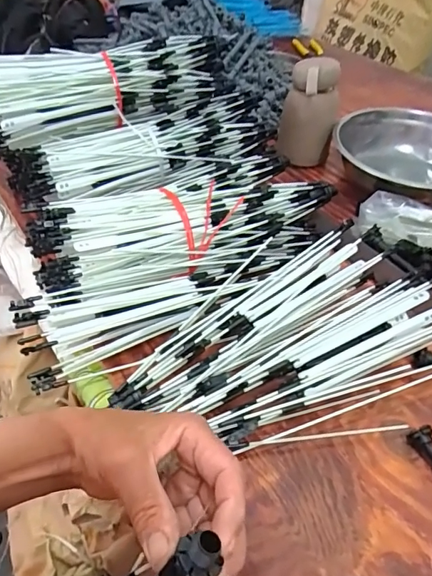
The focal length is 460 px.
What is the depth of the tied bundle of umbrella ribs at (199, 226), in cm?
49.9
